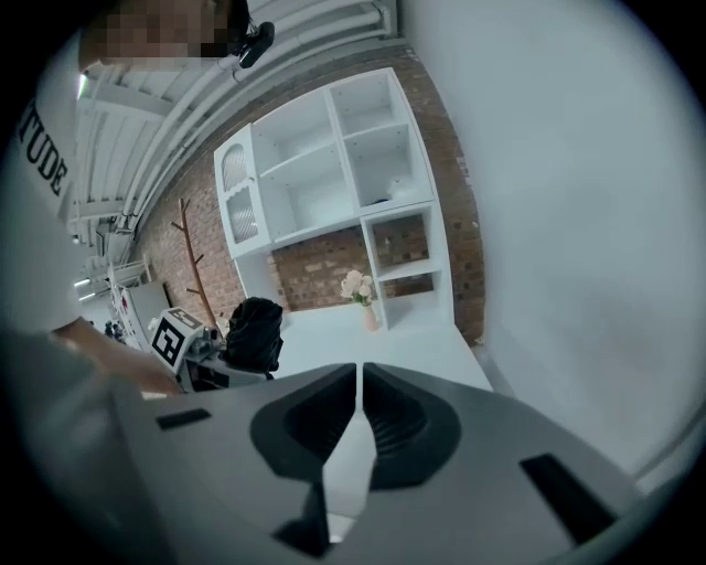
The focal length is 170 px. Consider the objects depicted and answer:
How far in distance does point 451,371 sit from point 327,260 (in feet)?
2.772

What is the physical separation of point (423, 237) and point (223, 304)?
173.8cm

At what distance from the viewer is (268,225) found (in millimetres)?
676

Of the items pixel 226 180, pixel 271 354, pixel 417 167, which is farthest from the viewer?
pixel 226 180

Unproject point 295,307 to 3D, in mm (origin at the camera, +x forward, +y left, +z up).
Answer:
(1143, 454, -182)

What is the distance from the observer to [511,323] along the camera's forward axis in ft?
2.087

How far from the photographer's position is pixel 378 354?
59.6 cm

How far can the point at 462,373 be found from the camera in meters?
0.406

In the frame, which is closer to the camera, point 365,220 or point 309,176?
point 365,220

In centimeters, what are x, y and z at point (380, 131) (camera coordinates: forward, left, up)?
(51.6, -8.4, 58.4)

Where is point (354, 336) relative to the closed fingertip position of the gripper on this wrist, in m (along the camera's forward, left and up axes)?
(0.658, 0.011, -0.203)

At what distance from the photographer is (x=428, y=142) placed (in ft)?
2.380

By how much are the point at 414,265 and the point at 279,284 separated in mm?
902

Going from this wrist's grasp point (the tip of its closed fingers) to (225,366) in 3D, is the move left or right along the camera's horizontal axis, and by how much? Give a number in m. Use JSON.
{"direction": "left", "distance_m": 0.175}

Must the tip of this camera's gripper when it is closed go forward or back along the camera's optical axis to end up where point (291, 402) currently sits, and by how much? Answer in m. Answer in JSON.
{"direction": "back", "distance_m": 0.052}

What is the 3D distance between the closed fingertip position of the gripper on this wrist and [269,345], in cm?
17.3

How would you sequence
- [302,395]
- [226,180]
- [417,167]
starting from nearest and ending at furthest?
[302,395]
[417,167]
[226,180]

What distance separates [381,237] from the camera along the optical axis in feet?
2.985

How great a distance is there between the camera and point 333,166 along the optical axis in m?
0.730

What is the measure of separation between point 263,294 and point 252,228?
1.327 feet

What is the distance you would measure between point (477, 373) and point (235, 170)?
1.290 m

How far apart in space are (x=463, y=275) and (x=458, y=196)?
1.466 feet

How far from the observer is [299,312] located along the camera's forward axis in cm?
107.3

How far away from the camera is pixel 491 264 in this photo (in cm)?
76.2

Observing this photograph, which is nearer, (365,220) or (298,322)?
(365,220)

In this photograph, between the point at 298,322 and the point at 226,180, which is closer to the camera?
the point at 226,180

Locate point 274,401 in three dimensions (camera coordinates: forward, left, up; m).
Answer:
(0.053, 0.033, -0.047)
